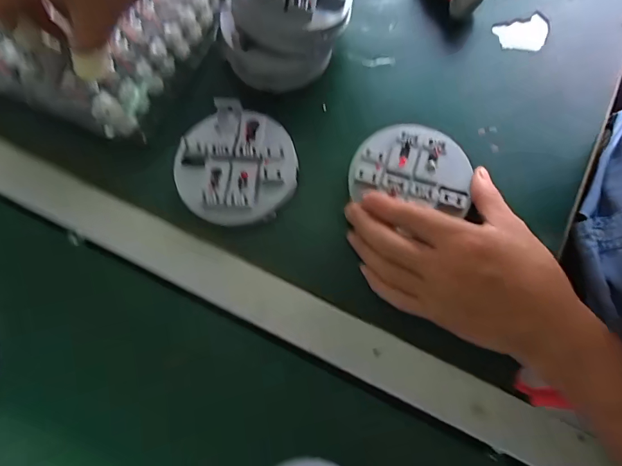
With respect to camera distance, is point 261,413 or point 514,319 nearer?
point 514,319

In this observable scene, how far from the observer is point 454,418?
0.280 meters

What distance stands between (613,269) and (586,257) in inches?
0.88

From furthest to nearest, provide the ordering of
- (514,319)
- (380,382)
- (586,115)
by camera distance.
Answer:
(586,115) > (380,382) > (514,319)

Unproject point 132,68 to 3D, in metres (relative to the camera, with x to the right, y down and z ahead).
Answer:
(-0.158, -0.148, 0.358)

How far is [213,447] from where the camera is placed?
0.525 meters

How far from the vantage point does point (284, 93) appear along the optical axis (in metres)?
0.377

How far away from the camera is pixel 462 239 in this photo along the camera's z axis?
259mm

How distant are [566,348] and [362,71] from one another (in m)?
0.293

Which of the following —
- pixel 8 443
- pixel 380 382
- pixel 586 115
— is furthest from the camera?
pixel 8 443

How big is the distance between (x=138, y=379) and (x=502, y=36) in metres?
0.640

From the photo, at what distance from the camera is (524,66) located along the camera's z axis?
1.164 ft

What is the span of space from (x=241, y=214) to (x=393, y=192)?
0.127 meters

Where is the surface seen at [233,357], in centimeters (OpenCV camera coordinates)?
(-11.7, 19.4, 61.0)

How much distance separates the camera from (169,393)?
1.901 feet

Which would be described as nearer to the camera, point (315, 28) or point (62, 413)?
point (315, 28)

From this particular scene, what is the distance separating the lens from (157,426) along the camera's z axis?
55.0cm

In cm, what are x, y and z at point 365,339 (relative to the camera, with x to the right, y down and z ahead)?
(4.4, 8.4, 30.2)

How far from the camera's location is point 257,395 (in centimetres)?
57.2

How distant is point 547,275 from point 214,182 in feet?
0.871

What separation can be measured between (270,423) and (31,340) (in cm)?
36.1

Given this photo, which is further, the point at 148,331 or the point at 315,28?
the point at 148,331

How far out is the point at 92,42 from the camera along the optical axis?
0.315 meters
